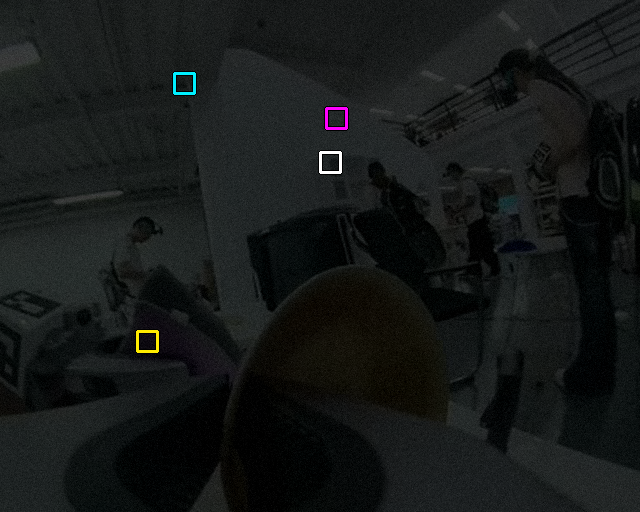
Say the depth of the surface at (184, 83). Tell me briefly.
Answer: About 2.00 meters.
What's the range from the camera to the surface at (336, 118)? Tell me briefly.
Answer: The depth is 3.46 meters.
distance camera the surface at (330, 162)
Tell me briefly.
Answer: Looks like 3.14 meters.
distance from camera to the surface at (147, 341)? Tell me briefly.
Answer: About 0.16 meters from the camera.
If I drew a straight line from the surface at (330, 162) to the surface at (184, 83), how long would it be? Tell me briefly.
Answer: About 1.91 meters.
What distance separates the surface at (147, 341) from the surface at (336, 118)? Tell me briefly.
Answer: Best guess: 3.87 meters.
